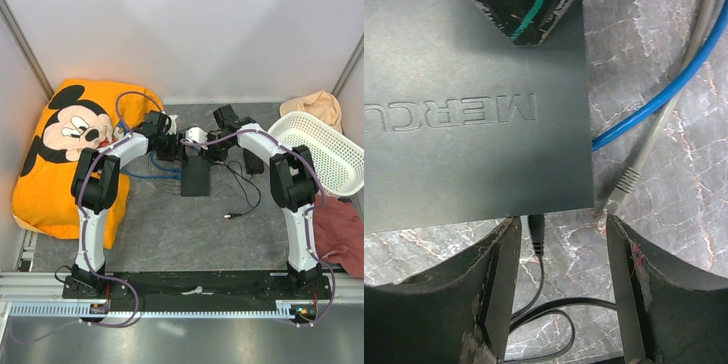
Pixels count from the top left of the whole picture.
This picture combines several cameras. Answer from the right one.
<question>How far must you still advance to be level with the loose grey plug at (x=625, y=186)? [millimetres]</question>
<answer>27 millimetres in the pointing direction.</answer>
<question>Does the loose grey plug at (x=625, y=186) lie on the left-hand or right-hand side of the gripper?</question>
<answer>Going by the photo, right.</answer>
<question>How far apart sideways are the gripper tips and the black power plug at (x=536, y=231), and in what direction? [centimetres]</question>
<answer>1.3 centimetres to the left, more or less.</answer>
